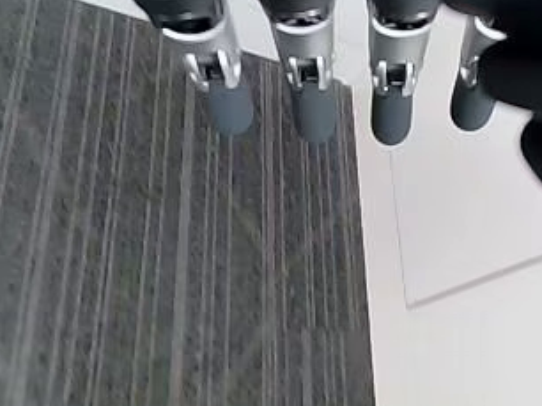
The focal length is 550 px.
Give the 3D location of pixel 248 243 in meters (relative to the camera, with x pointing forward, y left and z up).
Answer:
(0.730, 0.028, -0.053)

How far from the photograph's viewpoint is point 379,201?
77.3cm

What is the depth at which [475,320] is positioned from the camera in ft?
1.801

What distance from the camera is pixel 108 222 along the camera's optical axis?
2.235ft

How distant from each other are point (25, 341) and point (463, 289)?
0.448 meters

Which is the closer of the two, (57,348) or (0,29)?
(57,348)

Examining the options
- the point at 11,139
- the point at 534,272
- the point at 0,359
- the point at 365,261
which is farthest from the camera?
the point at 365,261

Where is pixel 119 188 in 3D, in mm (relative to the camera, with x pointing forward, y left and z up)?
(701, 173, 16)

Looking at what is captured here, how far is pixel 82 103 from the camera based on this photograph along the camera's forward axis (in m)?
0.725

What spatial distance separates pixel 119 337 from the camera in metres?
0.639

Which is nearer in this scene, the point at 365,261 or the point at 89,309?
the point at 89,309

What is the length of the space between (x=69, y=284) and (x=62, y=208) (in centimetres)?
8.7

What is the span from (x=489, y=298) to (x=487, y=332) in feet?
0.113

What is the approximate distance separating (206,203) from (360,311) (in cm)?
25.1

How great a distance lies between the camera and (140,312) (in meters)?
0.655

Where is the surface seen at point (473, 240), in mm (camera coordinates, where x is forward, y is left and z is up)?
(570, -220, -42)

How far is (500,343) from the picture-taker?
20.09 inches

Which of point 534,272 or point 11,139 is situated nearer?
point 534,272

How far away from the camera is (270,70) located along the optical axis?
85.3 centimetres

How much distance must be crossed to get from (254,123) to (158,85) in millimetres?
131

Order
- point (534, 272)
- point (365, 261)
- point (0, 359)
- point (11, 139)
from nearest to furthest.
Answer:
1. point (534, 272)
2. point (0, 359)
3. point (11, 139)
4. point (365, 261)

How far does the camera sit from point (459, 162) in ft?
2.011

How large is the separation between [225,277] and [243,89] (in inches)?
21.83
